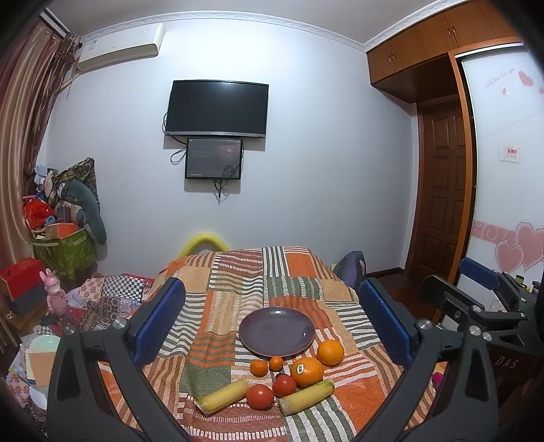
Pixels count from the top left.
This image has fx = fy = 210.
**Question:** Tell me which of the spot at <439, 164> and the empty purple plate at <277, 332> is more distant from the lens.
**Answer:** In terms of distance to the camera, between the spot at <439, 164> and the empty purple plate at <277, 332> the larger belongs to the spot at <439, 164>.

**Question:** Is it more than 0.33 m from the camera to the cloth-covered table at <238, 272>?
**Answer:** Yes

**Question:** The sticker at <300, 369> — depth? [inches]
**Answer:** Measured from the camera, the sticker at <300, 369> is 12.5 in away.

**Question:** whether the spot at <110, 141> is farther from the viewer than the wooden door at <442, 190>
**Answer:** No

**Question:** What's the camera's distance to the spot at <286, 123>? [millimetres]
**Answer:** The z-distance from the camera to the spot at <286, 123> is 1502 mm.

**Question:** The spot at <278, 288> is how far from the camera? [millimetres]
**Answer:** The camera is separated from the spot at <278, 288> by 705 mm.

